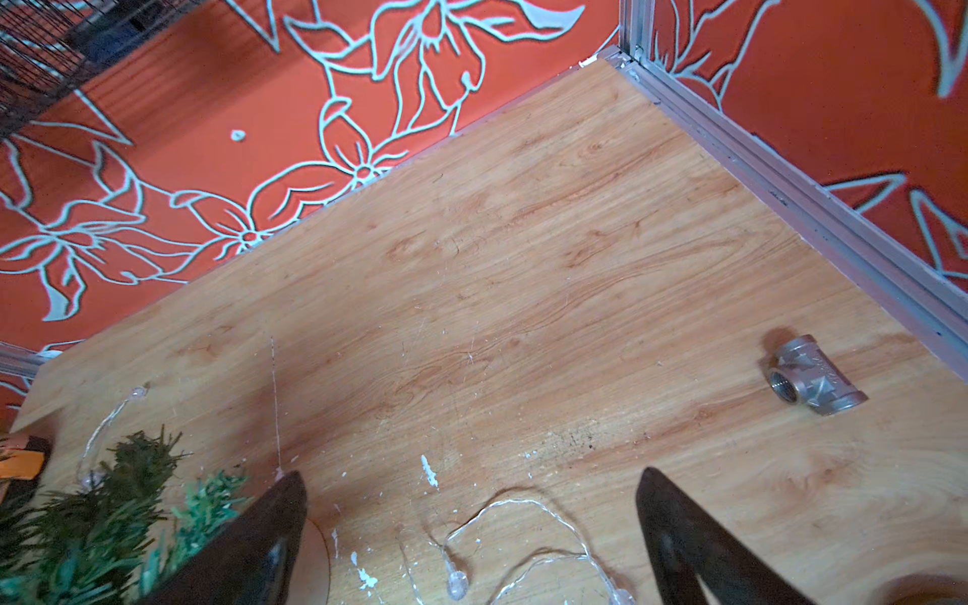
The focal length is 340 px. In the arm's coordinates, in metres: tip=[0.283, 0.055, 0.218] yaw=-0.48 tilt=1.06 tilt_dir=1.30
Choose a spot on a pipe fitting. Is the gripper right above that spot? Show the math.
Pipe fitting: at (809, 375)
Where the gripper would land: (567, 512)
Error right in the image ≈ 0.173 m
Error up in the image ≈ 0.073 m
Image right, in the arm's axes = (cos(yaw), sin(yaw)) = (cos(-0.48), sin(-0.48)) = (0.887, -0.462)
Image up, in the arm's axes = (-sin(yaw), cos(yaw)) = (0.462, 0.887)
Move = error right · image right + error up · image up = 0.173 · (0.887, -0.462) + 0.073 · (0.462, 0.887) = (0.187, -0.015) m
Target = tip + move = (0.283, 0.055) + (0.187, -0.015) = (0.470, 0.040) m
Distance to move = √(0.187² + (-0.015)²) = 0.188 m
Lined up (within 0.02 m)? 0.188 ≥ 0.02, so no
